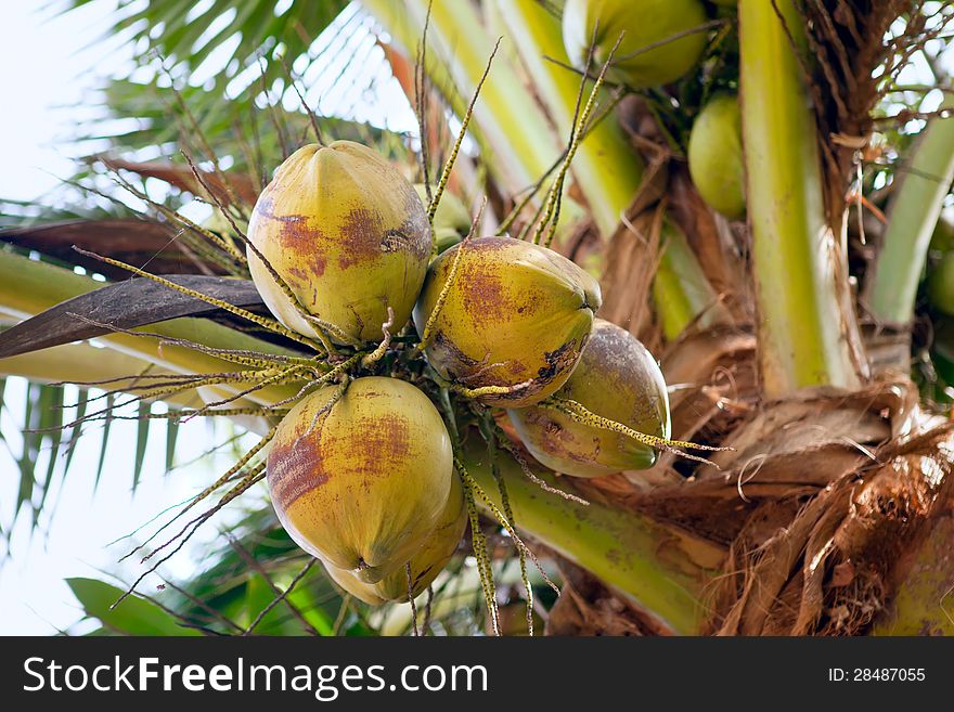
Q1. How wide should I open the fingers to get around the young green coconut at 362,474 (cm)?
A1. 20

Q2. Quick one: depth of the young green coconut at 362,474 (cm)?
A2. 164

